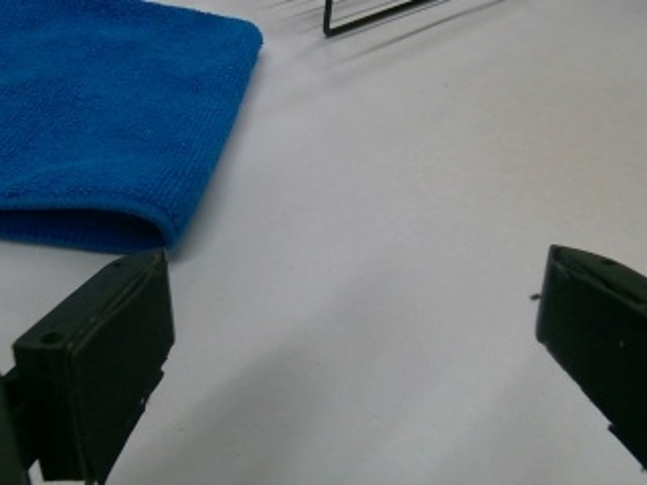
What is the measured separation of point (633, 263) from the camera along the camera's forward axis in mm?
194

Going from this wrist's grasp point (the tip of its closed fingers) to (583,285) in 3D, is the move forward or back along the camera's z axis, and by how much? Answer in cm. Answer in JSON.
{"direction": "back", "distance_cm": 3.0}

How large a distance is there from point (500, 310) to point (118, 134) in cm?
17.2

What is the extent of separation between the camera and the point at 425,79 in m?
0.263

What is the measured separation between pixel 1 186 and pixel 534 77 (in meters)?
0.291

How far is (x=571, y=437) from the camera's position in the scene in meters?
0.146

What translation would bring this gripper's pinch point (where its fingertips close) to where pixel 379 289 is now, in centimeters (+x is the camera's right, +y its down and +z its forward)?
(1.6, 1.1, 5.7)

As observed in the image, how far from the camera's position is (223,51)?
22.9 centimetres

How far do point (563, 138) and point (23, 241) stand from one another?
26.5cm

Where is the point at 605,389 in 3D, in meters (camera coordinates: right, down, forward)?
(0.051, 0.026, 0.080)

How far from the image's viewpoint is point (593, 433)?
147mm

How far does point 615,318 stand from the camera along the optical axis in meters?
0.077

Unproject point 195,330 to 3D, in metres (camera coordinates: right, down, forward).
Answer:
(-0.045, 0.031, 0.152)

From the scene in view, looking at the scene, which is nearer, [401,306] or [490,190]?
[401,306]

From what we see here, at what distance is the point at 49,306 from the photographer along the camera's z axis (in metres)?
0.150

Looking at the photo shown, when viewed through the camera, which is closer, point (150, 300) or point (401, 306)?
point (150, 300)

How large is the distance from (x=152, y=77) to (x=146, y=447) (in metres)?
0.167

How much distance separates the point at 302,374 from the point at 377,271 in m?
0.052

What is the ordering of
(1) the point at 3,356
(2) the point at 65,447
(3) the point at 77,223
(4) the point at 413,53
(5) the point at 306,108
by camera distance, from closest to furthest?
(2) the point at 65,447 < (1) the point at 3,356 < (3) the point at 77,223 < (5) the point at 306,108 < (4) the point at 413,53

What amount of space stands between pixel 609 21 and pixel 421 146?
9.18 inches

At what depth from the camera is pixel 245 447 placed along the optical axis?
13.2 centimetres

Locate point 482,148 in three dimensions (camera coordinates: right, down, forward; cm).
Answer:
(8.2, -4.9, 23.0)

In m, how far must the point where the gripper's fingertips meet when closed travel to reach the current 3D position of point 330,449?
0.060

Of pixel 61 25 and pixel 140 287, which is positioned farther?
pixel 61 25

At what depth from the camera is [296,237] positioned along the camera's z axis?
0.596ft

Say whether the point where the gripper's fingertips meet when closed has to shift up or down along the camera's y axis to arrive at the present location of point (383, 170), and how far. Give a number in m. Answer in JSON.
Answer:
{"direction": "up", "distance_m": 0.042}

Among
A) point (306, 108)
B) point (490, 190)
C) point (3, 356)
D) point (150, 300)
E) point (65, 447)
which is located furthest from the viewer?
point (306, 108)
